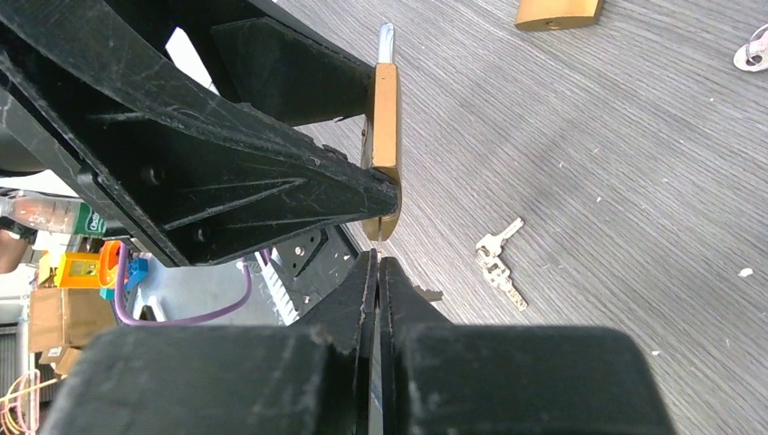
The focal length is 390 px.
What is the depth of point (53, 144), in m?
0.106
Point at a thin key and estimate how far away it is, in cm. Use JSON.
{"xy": [492, 242], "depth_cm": 29.3}
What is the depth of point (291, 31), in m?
0.150
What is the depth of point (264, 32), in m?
0.148
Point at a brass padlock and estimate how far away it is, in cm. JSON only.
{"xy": [552, 17], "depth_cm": 26.6}
